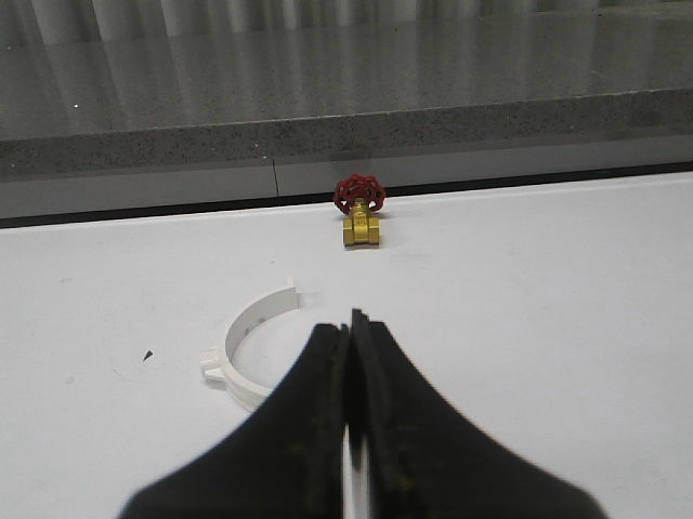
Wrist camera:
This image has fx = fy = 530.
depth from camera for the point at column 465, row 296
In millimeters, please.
~419 millimeters
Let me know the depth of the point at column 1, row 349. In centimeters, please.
~39.8 centimeters
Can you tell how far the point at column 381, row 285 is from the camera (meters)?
~0.439 meters
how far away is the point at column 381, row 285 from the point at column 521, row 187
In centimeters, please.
~23.6 centimeters
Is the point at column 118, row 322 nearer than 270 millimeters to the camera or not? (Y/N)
N
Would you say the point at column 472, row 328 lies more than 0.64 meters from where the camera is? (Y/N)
N
